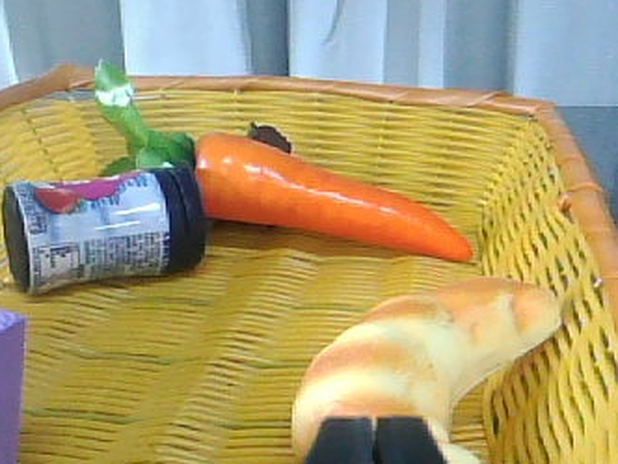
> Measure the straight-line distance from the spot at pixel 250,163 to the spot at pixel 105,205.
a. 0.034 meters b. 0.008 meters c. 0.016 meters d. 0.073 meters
d
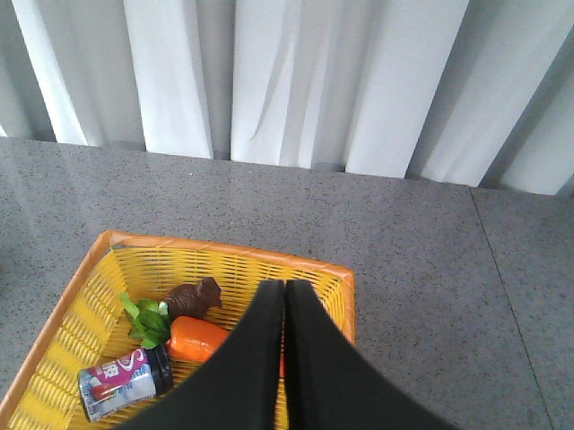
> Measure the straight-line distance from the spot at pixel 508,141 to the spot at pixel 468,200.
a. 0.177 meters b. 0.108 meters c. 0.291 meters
b
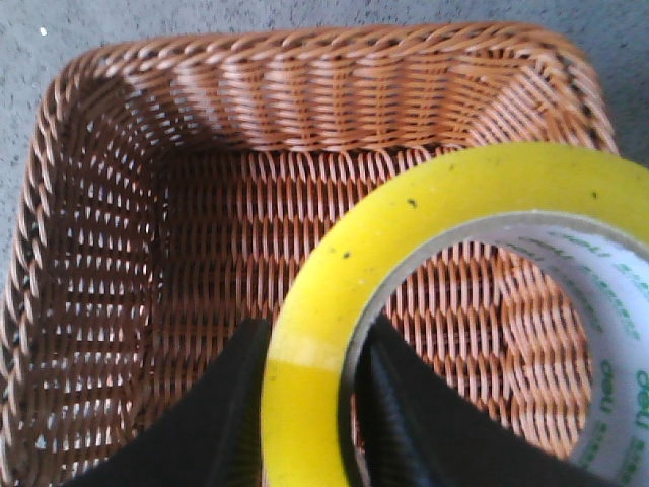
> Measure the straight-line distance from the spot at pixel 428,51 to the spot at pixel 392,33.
0.018 meters.
